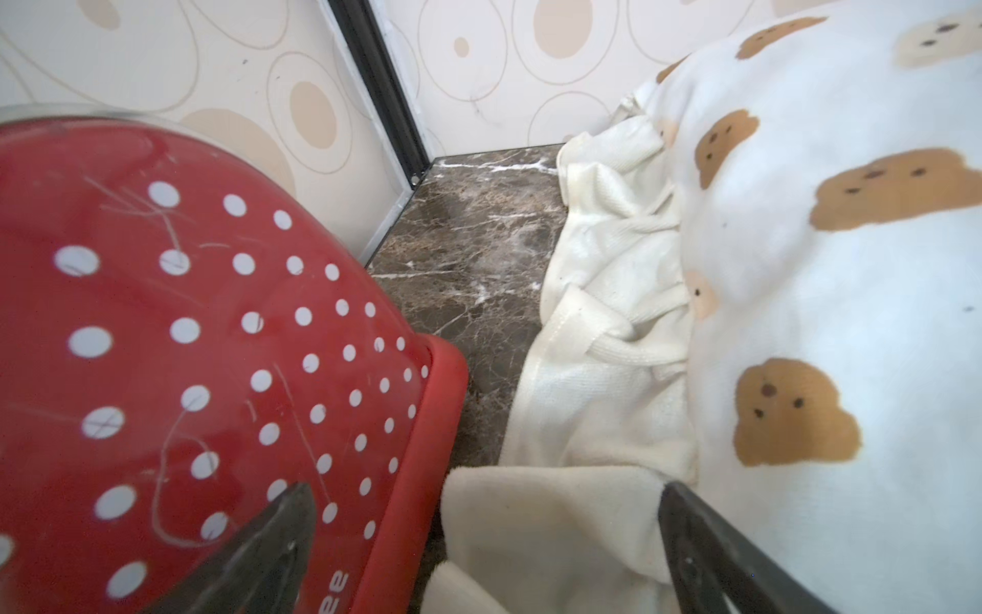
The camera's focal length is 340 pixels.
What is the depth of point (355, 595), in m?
0.130
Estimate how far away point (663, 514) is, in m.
0.096
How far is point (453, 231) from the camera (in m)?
0.336
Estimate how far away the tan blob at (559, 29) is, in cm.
34.0
